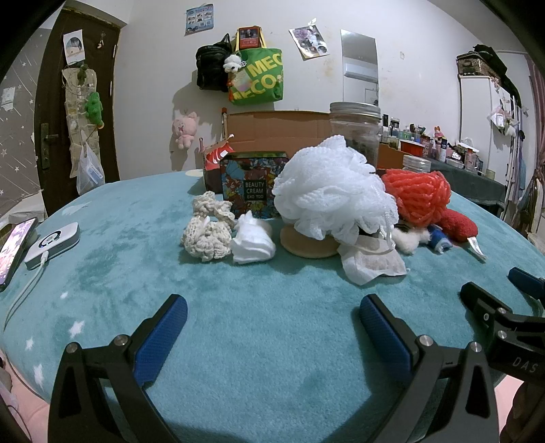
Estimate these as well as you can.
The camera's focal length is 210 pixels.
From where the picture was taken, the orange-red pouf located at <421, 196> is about 152 mm away.
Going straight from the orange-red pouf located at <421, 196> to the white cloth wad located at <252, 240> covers 153 mm.
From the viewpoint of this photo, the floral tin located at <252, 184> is 203 mm away.
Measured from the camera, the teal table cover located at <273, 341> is 94 mm away.
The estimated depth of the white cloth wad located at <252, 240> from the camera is 144 mm.
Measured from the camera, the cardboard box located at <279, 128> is 483 mm away.
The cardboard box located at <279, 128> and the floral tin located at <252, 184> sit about 361 mm from each other.
